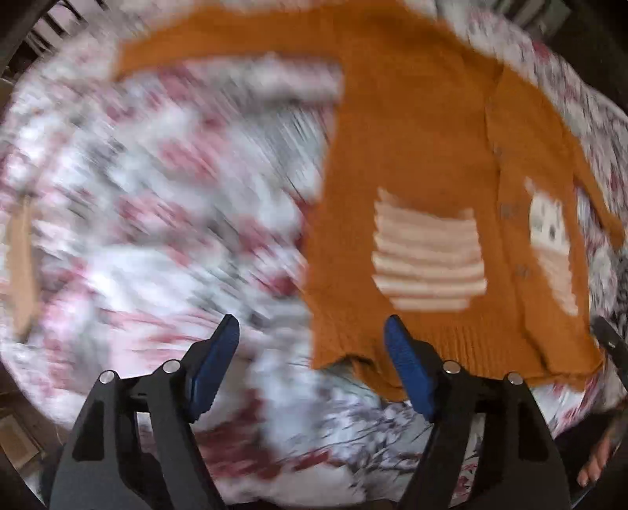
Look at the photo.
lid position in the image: Not in view.
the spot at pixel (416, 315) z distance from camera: 120 millimeters.
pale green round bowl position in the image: Not in view.
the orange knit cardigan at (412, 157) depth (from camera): 159 millimeters.
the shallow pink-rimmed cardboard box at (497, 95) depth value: Not in frame.
